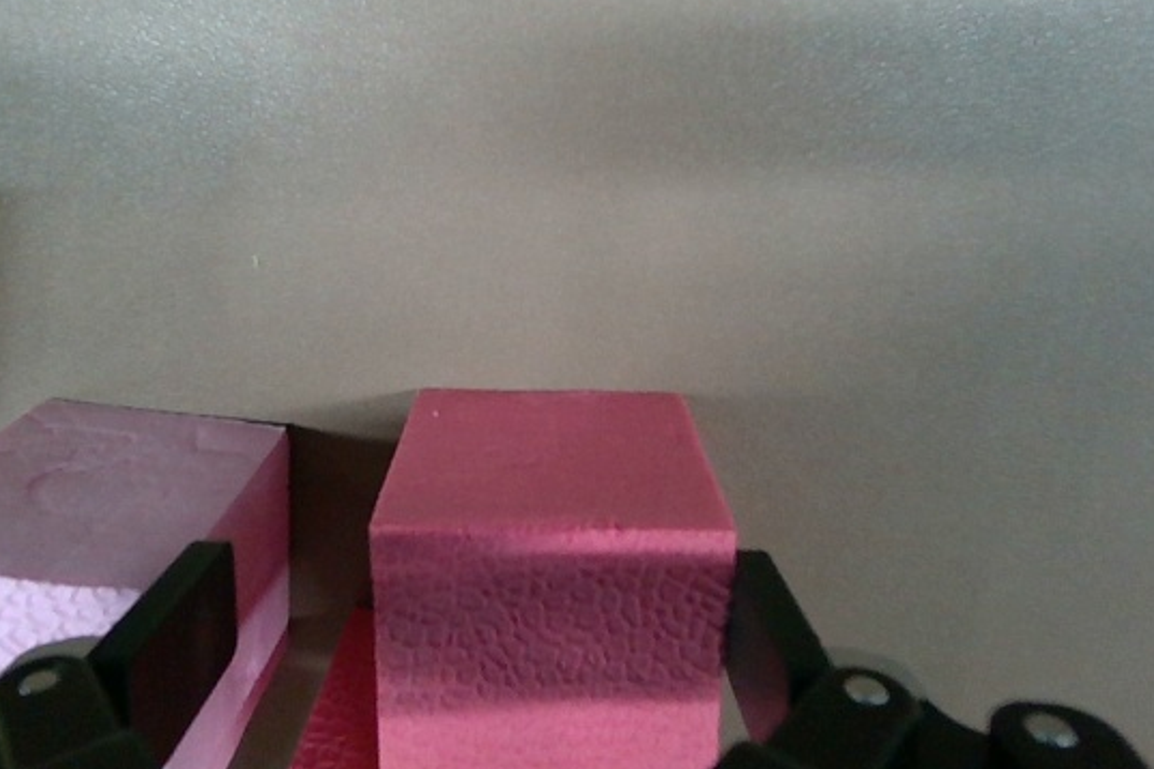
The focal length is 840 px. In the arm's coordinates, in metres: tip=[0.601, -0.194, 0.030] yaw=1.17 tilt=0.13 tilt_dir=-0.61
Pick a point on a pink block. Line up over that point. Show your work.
Pink block: at (553, 581)
Spot straight below the gripper: (481, 592)
Error right in the image ≈ 0.015 m
Error up in the image ≈ 0.017 m
Image right, in the arm's axes = (cos(yaw), sin(yaw)) = (cos(1.17), sin(1.17)) = (0.390, 0.921)
Image up, in the arm's axes = (-sin(yaw), cos(yaw)) = (-0.921, 0.390)
Move = error right × image right + error up × image up = 0.015 × (0.390, 0.921) + 0.017 × (-0.921, 0.390) = (-0.010, 0.020) m
Target = tip + move = (0.601, -0.194) + (-0.010, 0.020) = (0.591, -0.174) m
Length of the move = √((-0.010)² + 0.020²) = 0.022 m
Lined up already (within 0.02 m)? 0.022 ≥ 0.02, so no
